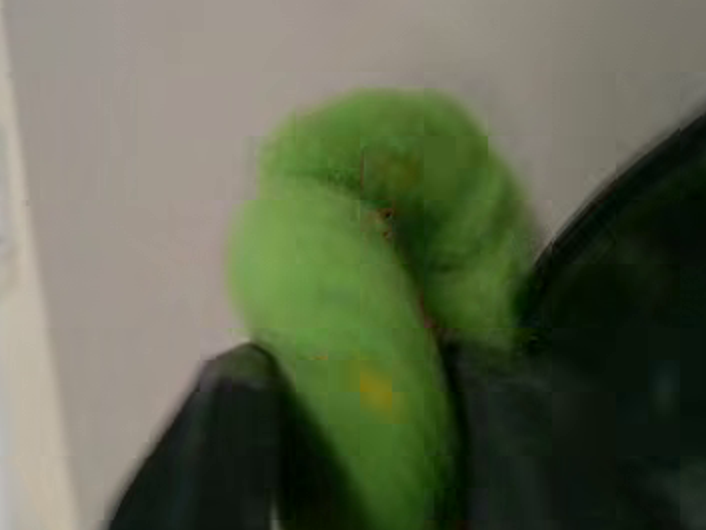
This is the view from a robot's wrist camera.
the surface at [411, 377] camera range	8.5 centimeters
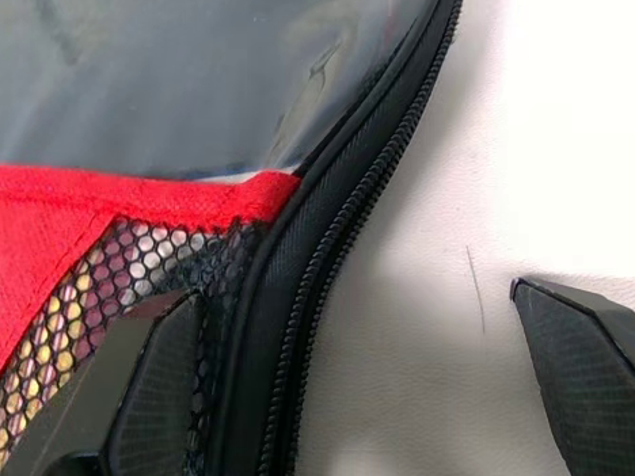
the surface at [266, 322] camera range	9.1 centimeters
